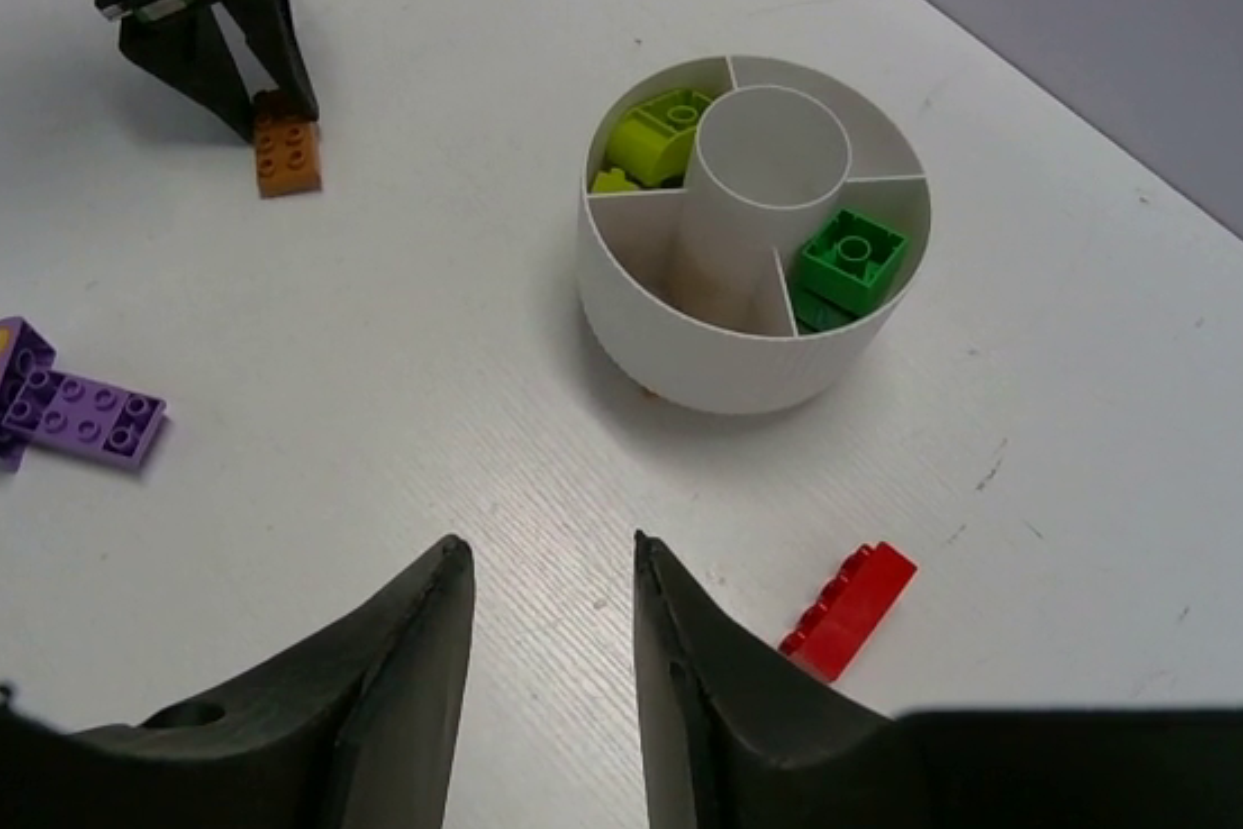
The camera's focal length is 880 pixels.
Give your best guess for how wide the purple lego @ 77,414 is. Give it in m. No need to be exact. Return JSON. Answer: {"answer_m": 0.03}
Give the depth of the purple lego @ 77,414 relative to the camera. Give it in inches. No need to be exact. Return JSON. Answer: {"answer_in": 15}
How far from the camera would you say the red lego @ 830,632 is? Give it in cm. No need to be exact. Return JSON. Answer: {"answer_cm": 36}
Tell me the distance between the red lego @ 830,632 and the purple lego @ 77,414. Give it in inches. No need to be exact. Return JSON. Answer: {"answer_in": 13}
